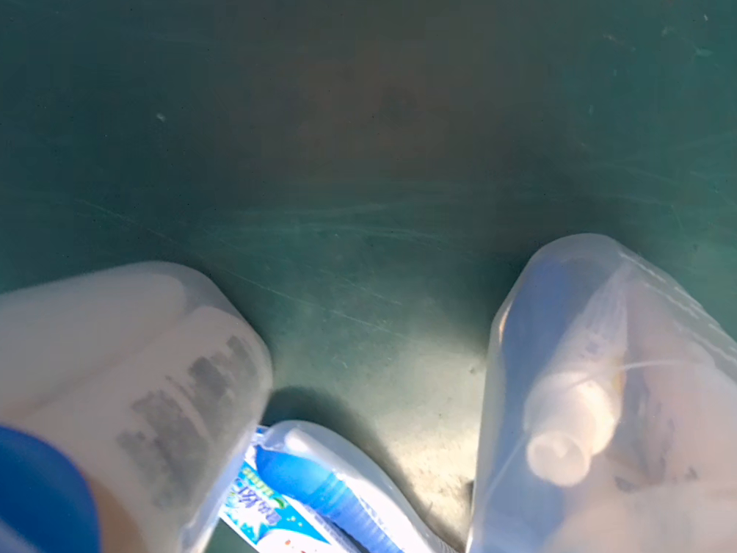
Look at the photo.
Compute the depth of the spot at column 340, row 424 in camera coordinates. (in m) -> 0.190m.
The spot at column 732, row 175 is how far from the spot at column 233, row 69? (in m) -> Estimated: 0.185m.
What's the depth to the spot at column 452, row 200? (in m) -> Looks like 0.175m.
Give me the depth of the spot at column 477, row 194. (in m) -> I'd say 0.174m.
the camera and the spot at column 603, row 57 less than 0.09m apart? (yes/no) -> no
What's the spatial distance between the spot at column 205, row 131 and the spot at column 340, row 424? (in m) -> The distance is about 0.106m.
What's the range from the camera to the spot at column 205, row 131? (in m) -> Maybe 0.175m.
